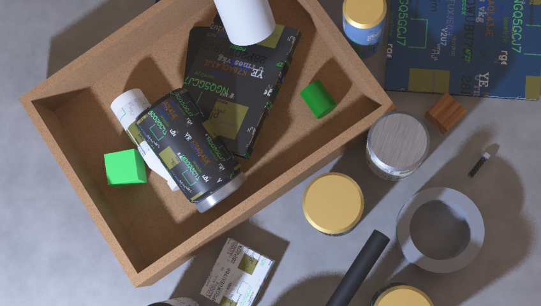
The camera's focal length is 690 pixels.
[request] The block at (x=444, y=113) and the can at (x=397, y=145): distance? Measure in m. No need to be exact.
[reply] about 0.11m
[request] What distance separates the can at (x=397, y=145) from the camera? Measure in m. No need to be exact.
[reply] about 0.83m
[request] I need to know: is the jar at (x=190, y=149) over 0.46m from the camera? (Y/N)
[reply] Y
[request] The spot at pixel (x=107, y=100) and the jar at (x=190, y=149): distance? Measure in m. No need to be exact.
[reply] about 0.21m
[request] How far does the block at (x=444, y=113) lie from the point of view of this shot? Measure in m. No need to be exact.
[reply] about 0.90m
